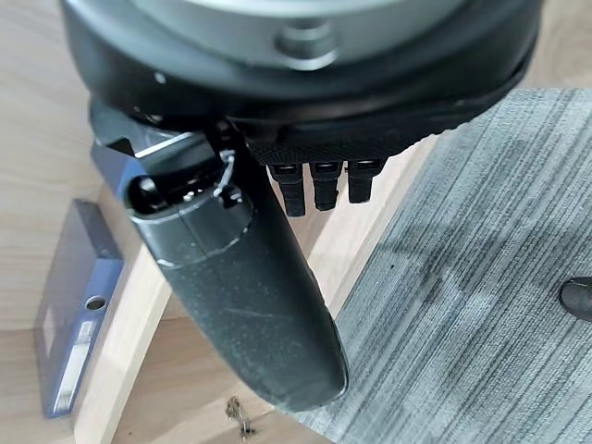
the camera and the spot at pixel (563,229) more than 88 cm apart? No.
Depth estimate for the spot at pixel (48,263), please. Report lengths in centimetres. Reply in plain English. The camera sees the spot at pixel (48,263) at a depth of 51.0 cm.
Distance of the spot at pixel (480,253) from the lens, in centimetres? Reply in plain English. Seen from the camera, the spot at pixel (480,253) lies at a depth of 50.9 cm.
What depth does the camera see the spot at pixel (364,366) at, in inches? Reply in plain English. The z-distance from the camera to the spot at pixel (364,366) is 23.6 in.
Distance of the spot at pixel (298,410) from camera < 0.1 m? Yes.
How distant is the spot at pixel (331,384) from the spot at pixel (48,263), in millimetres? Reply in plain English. The 3D distance between the spot at pixel (48,263) and the spot at pixel (331,384) comes to 635 mm.
